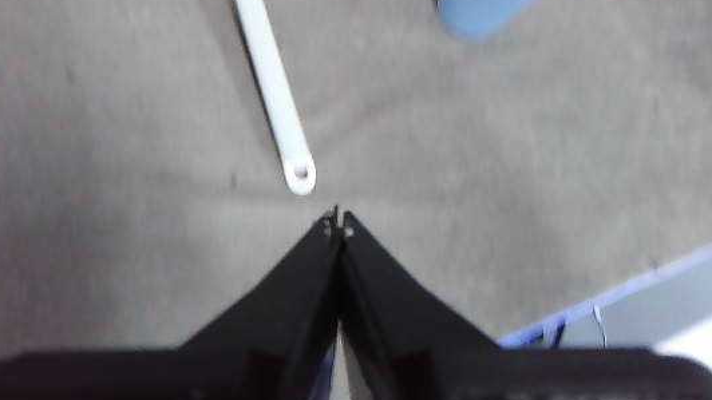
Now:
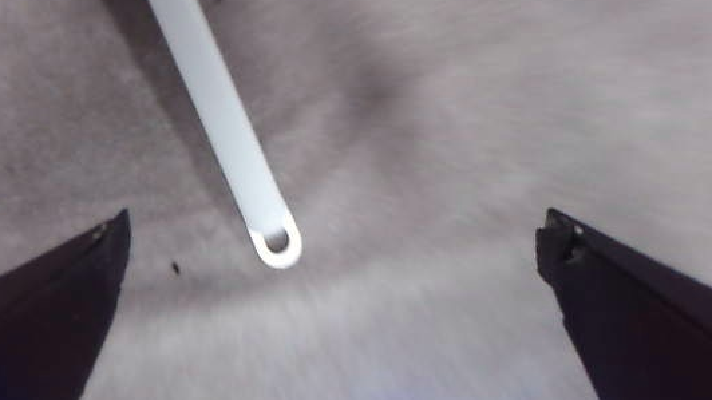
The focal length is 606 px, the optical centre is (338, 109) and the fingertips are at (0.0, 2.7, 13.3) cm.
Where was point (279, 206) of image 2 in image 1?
[305, 153]
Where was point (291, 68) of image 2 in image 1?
[318, 85]
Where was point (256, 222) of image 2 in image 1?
[290, 156]
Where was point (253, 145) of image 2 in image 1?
[294, 117]
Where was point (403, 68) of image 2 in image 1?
[386, 98]
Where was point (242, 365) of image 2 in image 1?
[270, 242]
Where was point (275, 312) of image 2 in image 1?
[294, 214]
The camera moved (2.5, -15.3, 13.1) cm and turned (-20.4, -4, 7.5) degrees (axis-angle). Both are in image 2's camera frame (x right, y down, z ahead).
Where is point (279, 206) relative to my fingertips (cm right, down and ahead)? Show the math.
In image 1: (305, 153)
Lens distortion: small
With the camera's turn undone = (305, 153) rotated by (20.4, 4, -7.5) degrees = (339, -66)
Parallax in y = -66 - 206 = -272 px
Pixels from centre = -66 - 109 = -175 px
Depth = (focal length * move down - pixels from centre * move ahead) / parallax = (606 * (-15.3) - (-175) * 13.1) / (-272) = (-9271.8 - (-2292.5)) / (-272) = -6979.3 / (-272) = 25.7 cm
Right of the camera = (x - centre x) * depth / focal length = (279 - 338) * 25.7 / 606 = -2.5 cm
Down from the camera = (y - centre y) * depth / focal length = (206 - 109) * 25.7 / 606 = 4.1 cm
Offset = (right, down, depth) - fingertips = (-2.5, 4.1, 25.7) - (0.0, 2.7, 13.3) = (-2.5, 1.4, 12.4) cm
Would the fingertips close on that exact spot? no
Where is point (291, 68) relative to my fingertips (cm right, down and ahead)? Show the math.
In image 1: (318, 85)
Lens distortion: small
With the camera's turn undone = (318, 85) rotated by (20.4, 4, -7.5) degrees = (343, -143)
Parallax in y = -143 - 68 = -211 px
Pixels from centre = -143 - 109 = -252 px
Depth = (focal length * move down - pixels from centre * move ahead) / parallax = (606 * (-15.3) - (-252) * 13.1) / (-211) = (-9271.8 - (-3301.2)) / (-211) = -5970.6 / (-211) = 28.3 cm
Right of the camera = (x - centre x) * depth / focal length = (291 - 338) * 28.3 / 606 = -2.2 cm
Down from the camera = (y - centre y) * depth / focal length = (68 - 109) * 28.3 / 606 = -1.9 cm
Offset = (right, down, depth) - fingertips = (-2.2, -1.9, 28.3) - (0.0, 2.7, 13.3) = (-2.2, -4.6, 15.0) cm
Would the fingertips close on that exact spot? no
